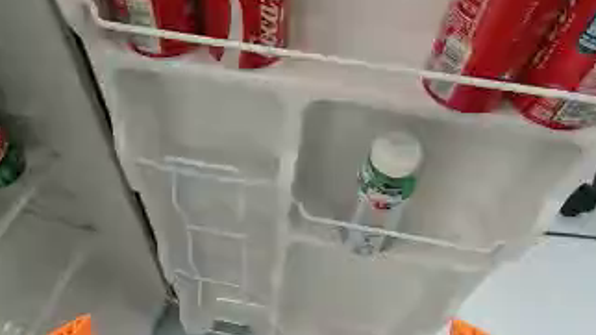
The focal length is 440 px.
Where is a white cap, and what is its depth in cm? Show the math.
Position in the image: (395, 152)
Edges: (371, 155), (421, 155)
Apparent span = 421 − 371 = 50 px
True span ≈ 3.9 cm
Distance = focal length × true span ÷ apparent span = 440 × 3.9 ÷ 50 = 34.3 cm
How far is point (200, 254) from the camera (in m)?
0.543
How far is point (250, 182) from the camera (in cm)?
39.8
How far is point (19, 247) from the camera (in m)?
0.664
